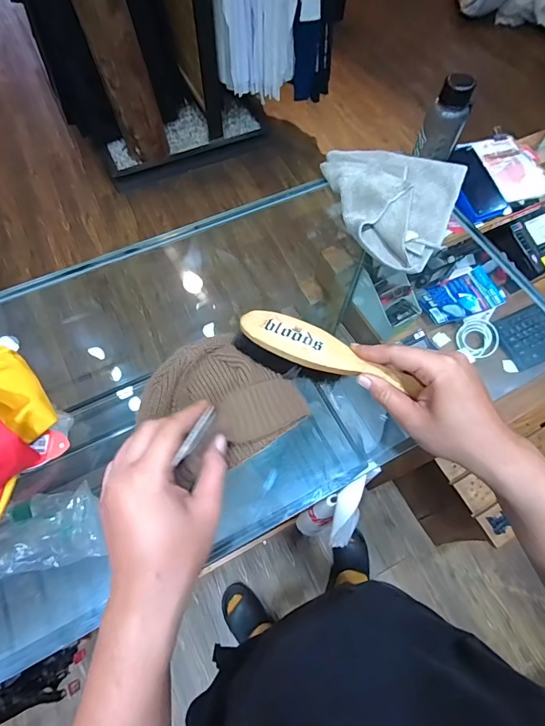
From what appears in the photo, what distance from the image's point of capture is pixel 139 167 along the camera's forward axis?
7.507ft

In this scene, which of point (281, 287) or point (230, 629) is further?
point (281, 287)

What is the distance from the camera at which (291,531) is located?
4.898ft

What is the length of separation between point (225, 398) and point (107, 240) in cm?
204.1

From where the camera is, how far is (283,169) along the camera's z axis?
94.41 inches

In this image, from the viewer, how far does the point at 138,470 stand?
0.294 metres

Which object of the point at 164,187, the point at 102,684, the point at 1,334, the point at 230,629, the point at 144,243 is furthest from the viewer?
the point at 164,187

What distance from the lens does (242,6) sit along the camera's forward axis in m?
1.792

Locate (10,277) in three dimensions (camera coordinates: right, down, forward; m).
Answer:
(-1.415, -0.463, 2.046)

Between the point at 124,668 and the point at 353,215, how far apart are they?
54.8 centimetres

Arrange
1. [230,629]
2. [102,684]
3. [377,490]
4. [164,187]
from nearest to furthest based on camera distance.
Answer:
[102,684] < [230,629] < [377,490] < [164,187]

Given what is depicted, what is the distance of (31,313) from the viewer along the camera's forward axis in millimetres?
1899

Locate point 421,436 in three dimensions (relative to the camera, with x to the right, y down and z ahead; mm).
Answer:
(140, 69, 356)

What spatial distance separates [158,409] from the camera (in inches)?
14.88

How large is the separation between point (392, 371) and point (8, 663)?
1.040 meters

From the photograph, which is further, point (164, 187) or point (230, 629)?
point (164, 187)

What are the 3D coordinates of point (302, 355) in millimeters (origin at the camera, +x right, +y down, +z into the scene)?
(31, -7, 400)

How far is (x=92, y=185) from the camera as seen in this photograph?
7.640ft

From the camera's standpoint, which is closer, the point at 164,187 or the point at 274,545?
the point at 274,545

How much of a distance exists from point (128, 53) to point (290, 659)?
7.836 feet

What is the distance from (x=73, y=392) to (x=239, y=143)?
187.3 centimetres

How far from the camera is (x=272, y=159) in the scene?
2461 millimetres

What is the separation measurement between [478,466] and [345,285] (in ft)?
2.155
